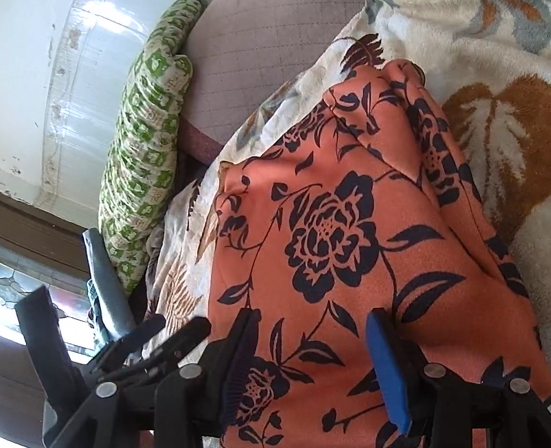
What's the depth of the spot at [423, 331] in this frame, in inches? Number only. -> 3.8
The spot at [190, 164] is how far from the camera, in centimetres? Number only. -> 64.6
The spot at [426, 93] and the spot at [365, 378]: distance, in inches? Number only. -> 6.4
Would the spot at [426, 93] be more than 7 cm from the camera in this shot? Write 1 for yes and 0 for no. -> 1
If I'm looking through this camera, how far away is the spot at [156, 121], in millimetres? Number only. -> 468
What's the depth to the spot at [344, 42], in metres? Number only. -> 0.297
